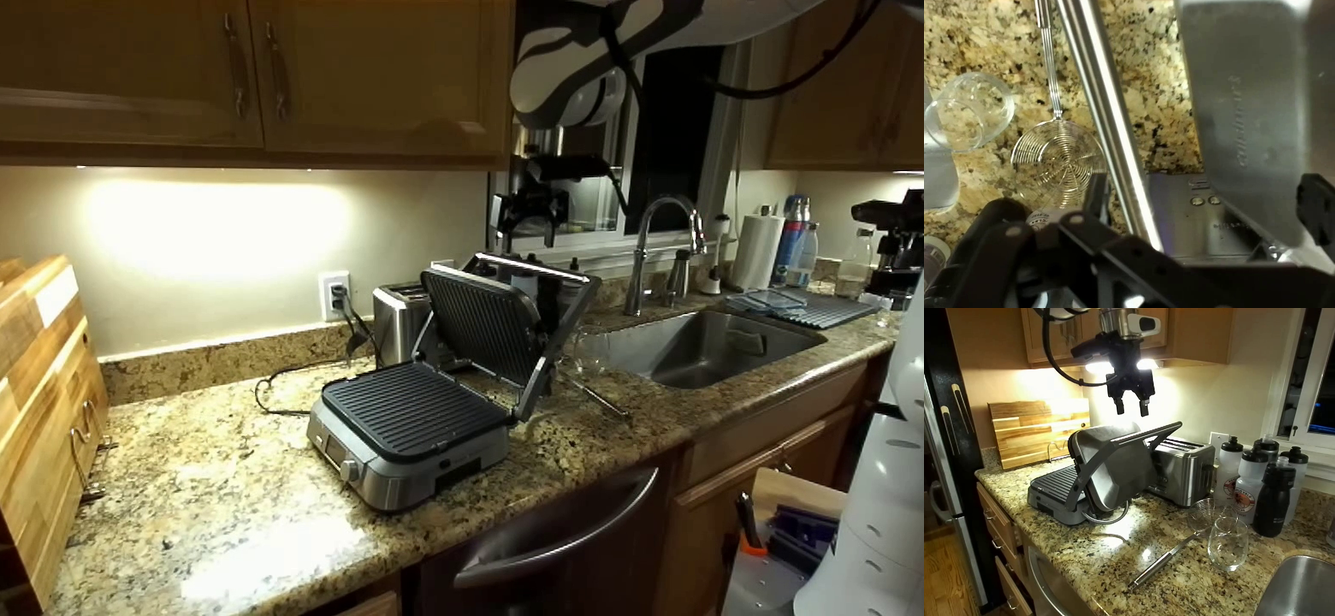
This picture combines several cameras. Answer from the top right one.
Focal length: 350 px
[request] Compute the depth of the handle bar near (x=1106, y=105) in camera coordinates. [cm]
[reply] 16.2 cm
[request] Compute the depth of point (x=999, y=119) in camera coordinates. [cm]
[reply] 46.9 cm
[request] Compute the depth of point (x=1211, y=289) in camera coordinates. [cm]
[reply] 7.5 cm
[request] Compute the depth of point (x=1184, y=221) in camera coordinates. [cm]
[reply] 43.0 cm
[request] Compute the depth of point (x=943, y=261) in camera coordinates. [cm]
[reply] 63.1 cm
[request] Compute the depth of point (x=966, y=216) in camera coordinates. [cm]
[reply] 62.1 cm
